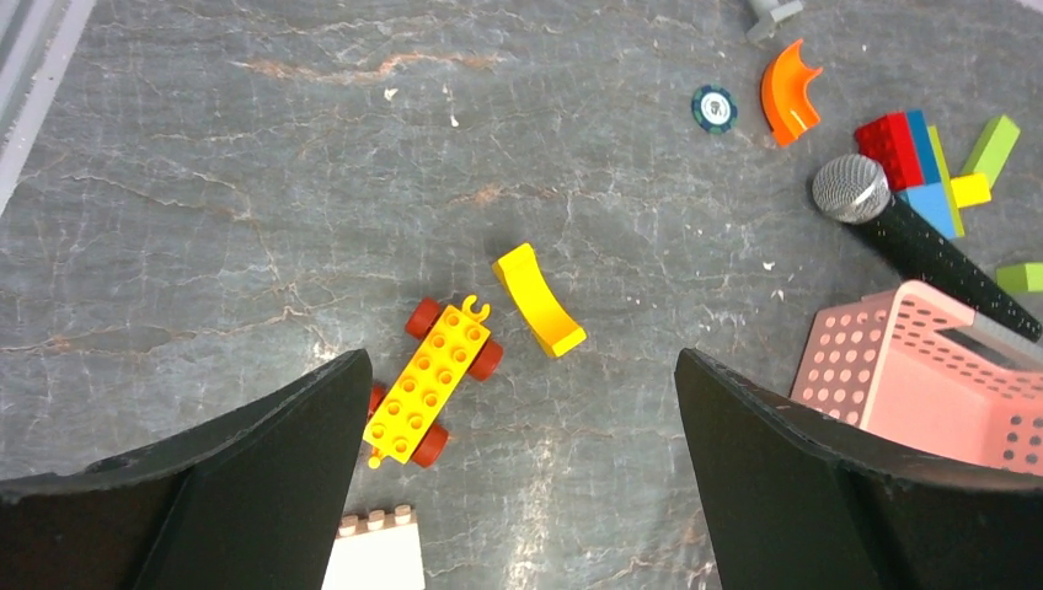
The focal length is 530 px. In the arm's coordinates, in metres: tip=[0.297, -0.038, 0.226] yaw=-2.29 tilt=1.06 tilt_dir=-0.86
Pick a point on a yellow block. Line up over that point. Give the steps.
Yellow block: pixel (431, 387)
Spot straight below the gripper: (456, 373)
Offset right in the image: about -0.015 m
Offset up in the image: about -0.008 m
Image right, in the arm's axes = (cos(yaw), sin(yaw)) = (cos(-2.29), sin(-2.29)) = (-0.659, -0.752)
Image up, in the arm's axes = (-sin(yaw), cos(yaw)) = (0.752, -0.659)
Move = offset right * image right + offset up * image up = -0.015 * (-0.659, -0.752) + (-0.008) * (0.752, -0.659) = (0.004, 0.017) m
Target = tip + move = (0.297, -0.038) + (0.004, 0.017) = (0.301, -0.021) m
Distance to move = sqrt(0.004^2 + 0.017^2) = 0.017 m
Already lined up (within 0.02 m)? 0.017 < 0.02, so yes
